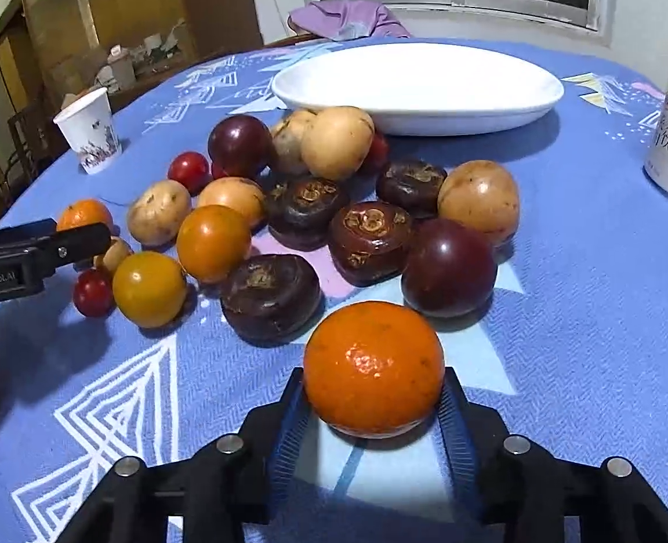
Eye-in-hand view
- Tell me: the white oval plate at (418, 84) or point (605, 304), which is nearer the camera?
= point (605, 304)
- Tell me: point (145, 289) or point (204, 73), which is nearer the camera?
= point (145, 289)
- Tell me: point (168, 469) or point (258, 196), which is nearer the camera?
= point (168, 469)
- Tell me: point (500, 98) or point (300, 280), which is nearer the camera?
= point (300, 280)
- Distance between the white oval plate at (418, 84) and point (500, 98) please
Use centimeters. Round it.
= 8
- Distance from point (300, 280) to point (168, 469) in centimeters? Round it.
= 9
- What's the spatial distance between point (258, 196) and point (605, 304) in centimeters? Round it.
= 19
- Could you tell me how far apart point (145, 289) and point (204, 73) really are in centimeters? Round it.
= 54
